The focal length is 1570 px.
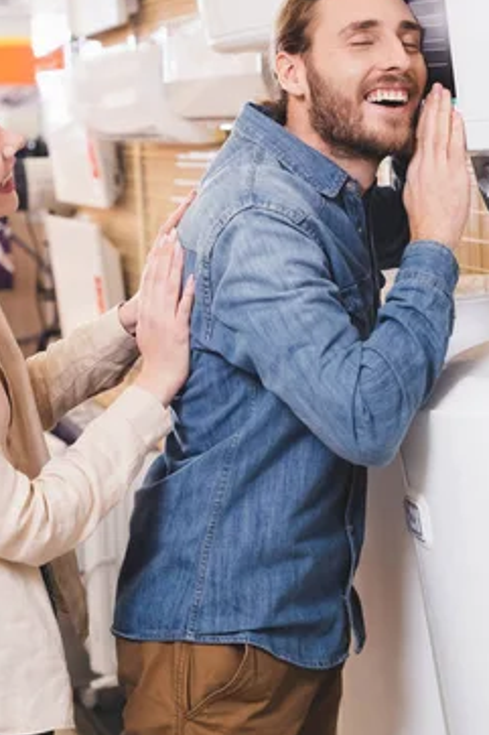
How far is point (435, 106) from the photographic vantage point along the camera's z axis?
160 centimetres

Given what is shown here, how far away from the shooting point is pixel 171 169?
4259 mm

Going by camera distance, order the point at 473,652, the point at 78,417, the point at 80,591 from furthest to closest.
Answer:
the point at 78,417 > the point at 80,591 > the point at 473,652

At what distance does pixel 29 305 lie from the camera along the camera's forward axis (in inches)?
297

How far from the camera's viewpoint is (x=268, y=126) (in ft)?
5.69

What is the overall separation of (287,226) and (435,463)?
290 mm

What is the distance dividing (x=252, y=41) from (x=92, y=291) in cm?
235

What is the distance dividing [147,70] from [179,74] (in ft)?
1.52

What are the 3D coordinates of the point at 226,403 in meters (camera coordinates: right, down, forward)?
(-0.02, 0.04, 1.73)

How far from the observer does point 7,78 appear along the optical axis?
20.1 m

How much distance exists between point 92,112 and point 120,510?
1.21 metres

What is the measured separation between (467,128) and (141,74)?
2.26 meters

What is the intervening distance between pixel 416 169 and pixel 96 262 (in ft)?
10.3

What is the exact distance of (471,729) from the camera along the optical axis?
162cm

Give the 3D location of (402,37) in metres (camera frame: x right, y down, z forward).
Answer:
(0.17, -0.35, 1.64)

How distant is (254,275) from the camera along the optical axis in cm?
162

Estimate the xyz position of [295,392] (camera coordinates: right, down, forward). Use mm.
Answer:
(51, 25, 1578)

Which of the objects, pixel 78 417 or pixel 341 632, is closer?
pixel 341 632

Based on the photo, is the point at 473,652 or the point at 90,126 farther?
the point at 90,126

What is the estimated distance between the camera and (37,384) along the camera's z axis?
2.03 m

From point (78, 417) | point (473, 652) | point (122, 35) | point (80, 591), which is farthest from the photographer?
point (122, 35)

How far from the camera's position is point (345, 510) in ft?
5.91

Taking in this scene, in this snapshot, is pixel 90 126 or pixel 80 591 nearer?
pixel 80 591
